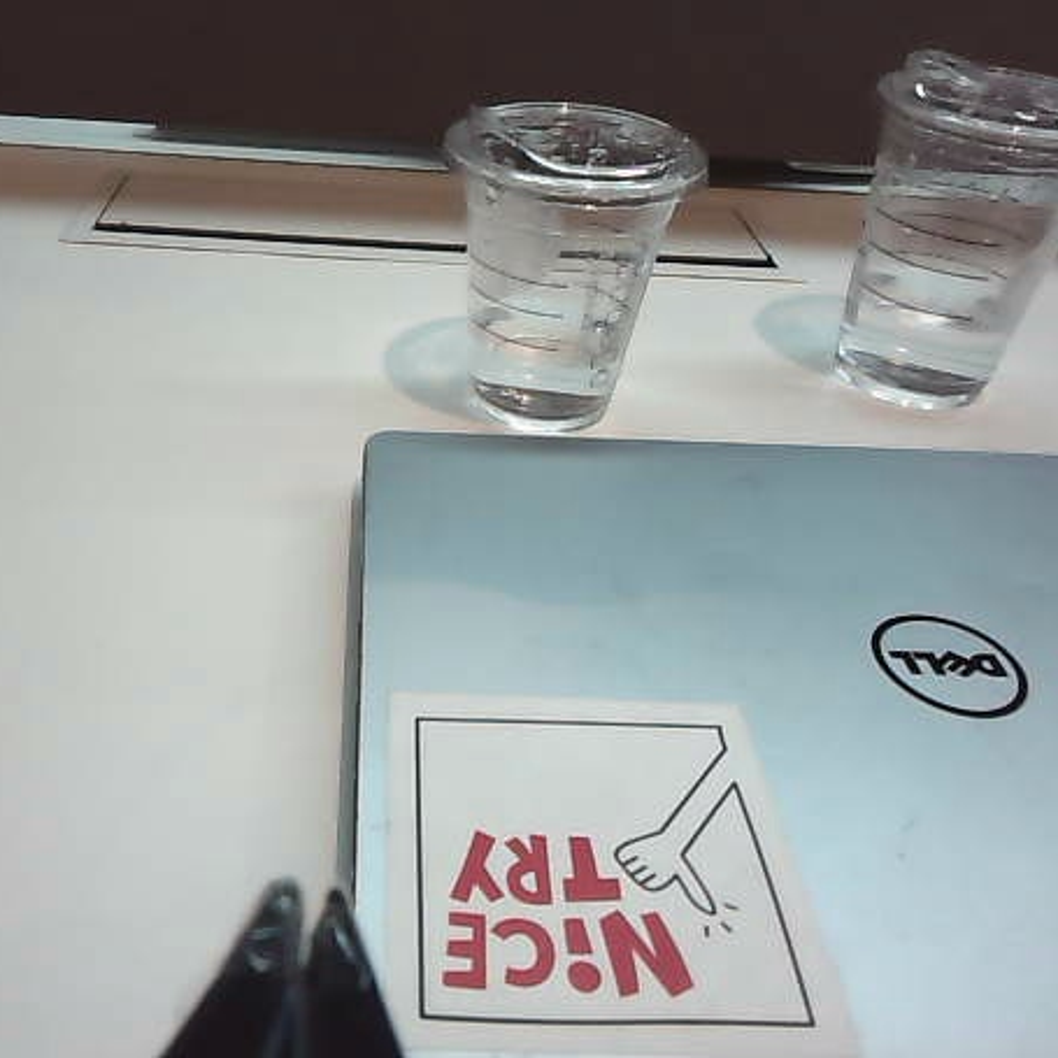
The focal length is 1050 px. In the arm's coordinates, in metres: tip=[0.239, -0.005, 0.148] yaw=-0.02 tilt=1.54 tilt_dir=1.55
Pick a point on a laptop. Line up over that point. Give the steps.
Laptop: pixel (908, 622)
Where the gripper would land: below the image
Error right in the image ~ 0.155 m
Error up in the image ~ 0.186 m
Image right, in the arm's axes = (cos(yaw), sin(yaw)) = (cos(-0.02), sin(-0.02)) = (1.000, -0.020)
Image up, in the arm's axes = (-sin(yaw), cos(yaw)) = (0.020, 1.000)
Move = error right * image right + error up * image up = 0.155 * (1.000, -0.020) + 0.186 * (0.020, 1.000) = (0.159, 0.183) m
Goal = tip + move = (0.239, -0.005) + (0.159, 0.183) = (0.398, 0.178) m
Length of the move = sqrt(0.159**2 + 0.183**2) = 0.242 m
Lined up already (within 0.02 m)? 0.242 >= 0.02, so no
